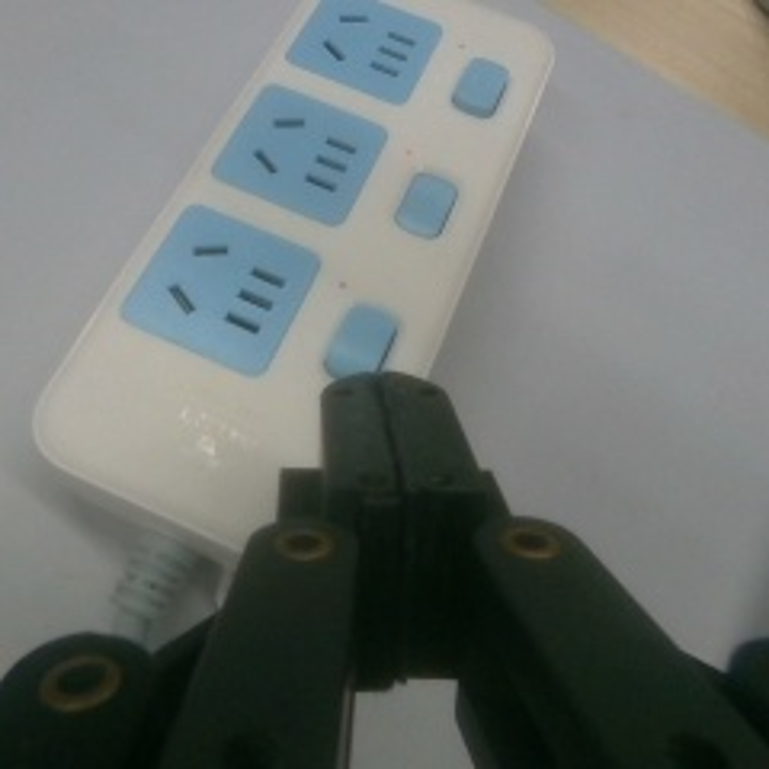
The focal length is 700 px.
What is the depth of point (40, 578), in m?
0.154
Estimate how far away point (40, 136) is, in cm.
20.0
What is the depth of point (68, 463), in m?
0.136
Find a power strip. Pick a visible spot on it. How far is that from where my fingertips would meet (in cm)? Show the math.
Where the fingertips would meet: at (371, 424), depth ~ 11.2 cm
Power strip: at (280, 273), depth ~ 15.6 cm
Ahead = object depth - fingertip depth = 15.6 - 11.2 = 4.4 cm
Right of the fingertips ~ -1.7 cm
Down from the fingertips ~ -3.1 cm
Total distance = sqrt(ahead**2 + right**2 + down**2) = sqrt(4.4**2 + (-1.7)**2 + (-3.1)**2) = 5.6 cm
